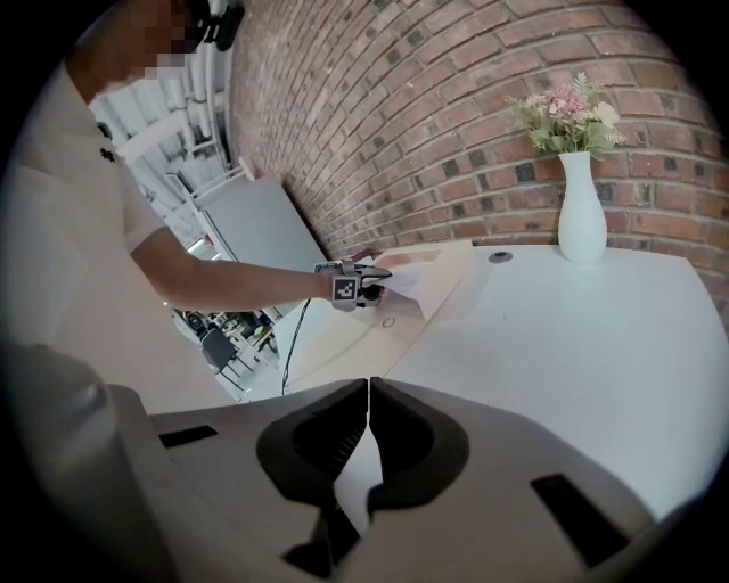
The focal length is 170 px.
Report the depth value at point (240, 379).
2.123 m
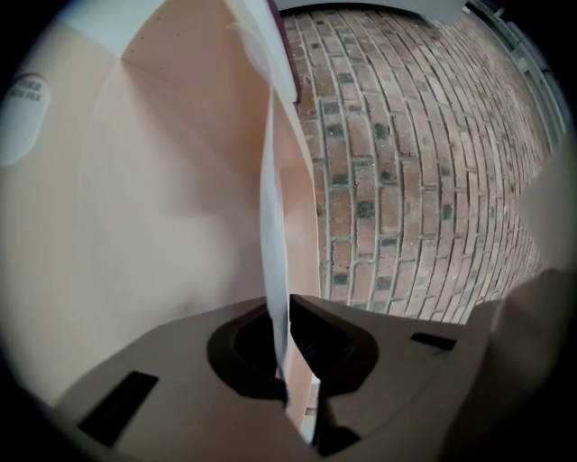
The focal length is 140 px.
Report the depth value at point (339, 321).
0.066 m
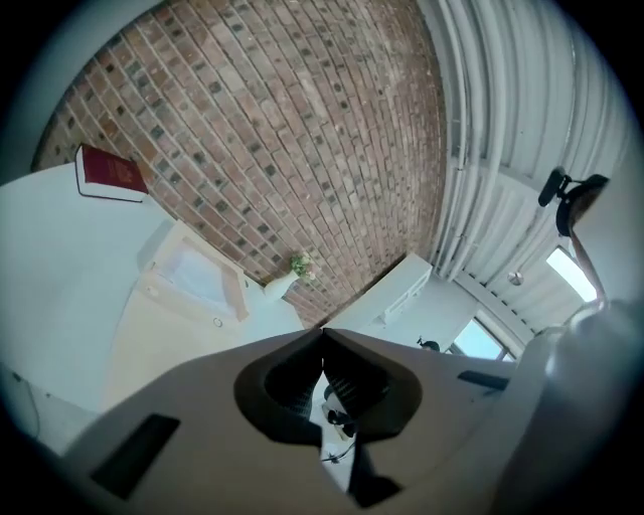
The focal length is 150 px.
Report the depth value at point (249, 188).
0.564 m
